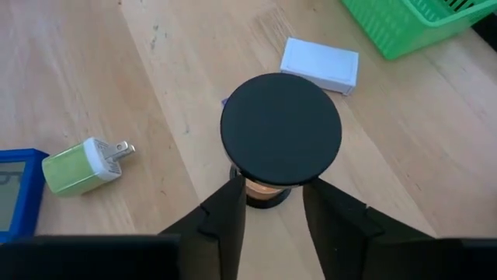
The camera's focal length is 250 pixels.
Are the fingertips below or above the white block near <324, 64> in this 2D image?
below

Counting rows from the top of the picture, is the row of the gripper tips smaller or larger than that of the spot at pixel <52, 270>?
smaller

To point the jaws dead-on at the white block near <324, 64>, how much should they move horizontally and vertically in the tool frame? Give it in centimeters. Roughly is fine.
right 5 / up 4

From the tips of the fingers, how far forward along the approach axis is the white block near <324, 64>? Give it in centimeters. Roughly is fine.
12

